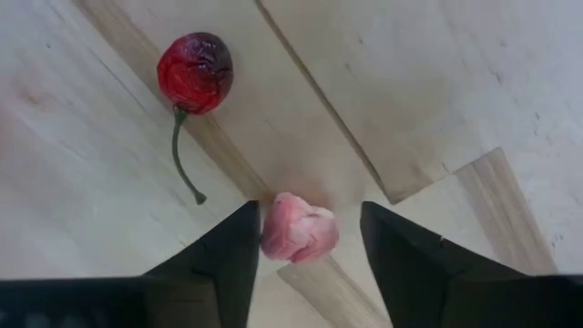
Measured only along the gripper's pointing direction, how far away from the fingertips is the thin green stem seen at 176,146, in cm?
0.6 cm.
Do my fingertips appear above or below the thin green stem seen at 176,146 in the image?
Below.
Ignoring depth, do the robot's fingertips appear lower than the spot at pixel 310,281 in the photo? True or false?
False.
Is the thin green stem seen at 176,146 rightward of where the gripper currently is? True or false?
False.
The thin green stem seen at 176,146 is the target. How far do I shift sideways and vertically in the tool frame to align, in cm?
Left by 5.2 cm; up by 2.4 cm.
